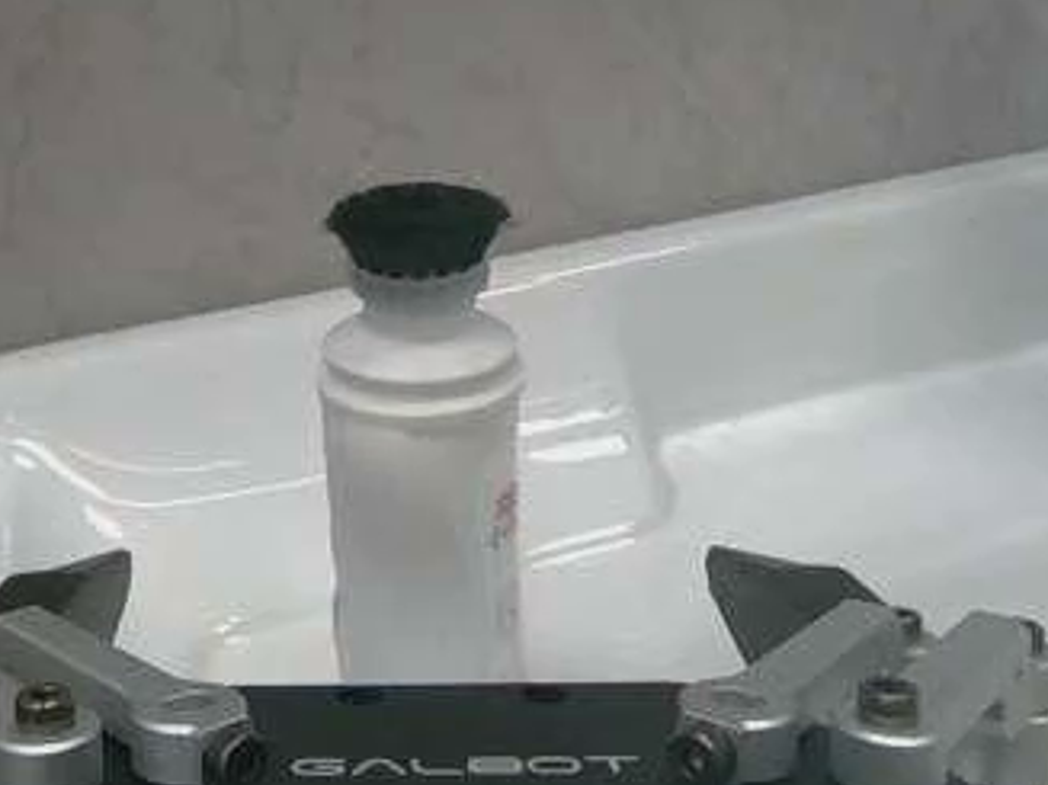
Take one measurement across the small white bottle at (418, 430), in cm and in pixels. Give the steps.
Actual size ≈ 3.6 cm
Opposite edges: (325, 430), (517, 430)
Apparent size = 517 − 325 = 192 px
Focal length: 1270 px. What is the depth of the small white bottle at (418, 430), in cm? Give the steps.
Distance from the camera = focal length × actual size ÷ apparent size = 1270 × 3.6 ÷ 192 = 23.8 cm
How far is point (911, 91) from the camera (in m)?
0.452
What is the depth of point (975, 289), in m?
0.452
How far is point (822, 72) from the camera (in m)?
0.442
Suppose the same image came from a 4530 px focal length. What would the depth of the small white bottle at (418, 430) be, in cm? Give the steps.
Distance from the camera = focal length × actual size ÷ apparent size = 4530 × 3.6 ÷ 192 = 84.9 cm
